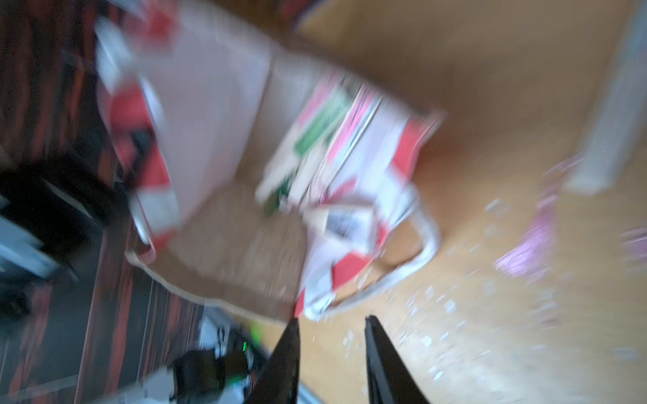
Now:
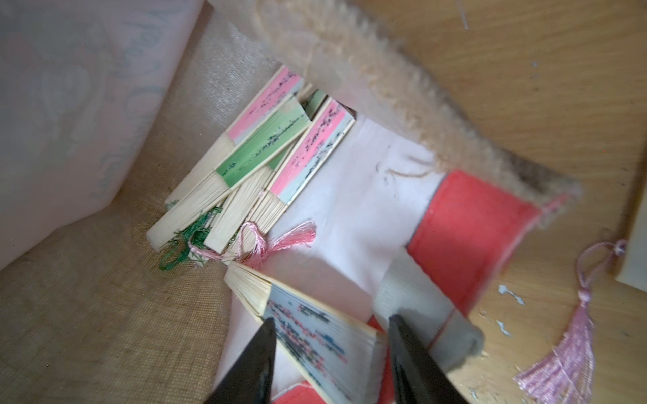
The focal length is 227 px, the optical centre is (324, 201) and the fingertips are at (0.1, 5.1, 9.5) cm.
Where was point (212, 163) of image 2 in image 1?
[288, 144]
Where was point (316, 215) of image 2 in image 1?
[357, 170]
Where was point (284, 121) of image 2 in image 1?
[332, 108]
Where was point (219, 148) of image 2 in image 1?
[291, 134]
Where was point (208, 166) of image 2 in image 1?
[285, 146]
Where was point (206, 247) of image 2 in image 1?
[288, 202]
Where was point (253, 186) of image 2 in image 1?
[315, 157]
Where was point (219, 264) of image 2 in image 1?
[297, 212]
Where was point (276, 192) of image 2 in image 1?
[331, 158]
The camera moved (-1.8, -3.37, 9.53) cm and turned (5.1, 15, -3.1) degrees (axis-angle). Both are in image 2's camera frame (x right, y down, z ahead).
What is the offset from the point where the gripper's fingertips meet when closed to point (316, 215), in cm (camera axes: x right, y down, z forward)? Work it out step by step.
Match in image 1: (357, 170)
Lens distortion: small, but non-square pixels can throw off triangulation
Depth ≈ 19.2 cm
Right of the camera = (x - centre x) · depth / focal length = (316 - 324) · 19.2 / 227 = -0.7 cm
Down from the camera = (y - centre y) · depth / focal length = (215 - 201) · 19.2 / 227 = 1.2 cm
From the fingertips = (right, down, depth) - fingertips = (-0.7, 1.2, 19.2) - (0.1, 5.1, 9.5) = (-0.8, -3.9, 9.7) cm
Would the fingertips close on that exact spot? no
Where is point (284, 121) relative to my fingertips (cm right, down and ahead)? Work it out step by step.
Match in image 1: (332, 108)
Lens distortion: small
Without the rotation = (332, 108) rotated by (-5.1, -15, 3.1) degrees = (277, 128)
Disparity in x = 277 - 284 = -7 px, too small to triangulate
Depth ≈ 20.6 cm
Right of the camera ≈ -3.6 cm
Down from the camera ≈ -6.8 cm
From the fingertips = (right, down, depth) - fingertips = (-3.6, -6.8, 20.6) - (0.1, 5.1, 9.5) = (-3.7, -11.9, 11.1) cm
Would the fingertips close on that exact spot? no
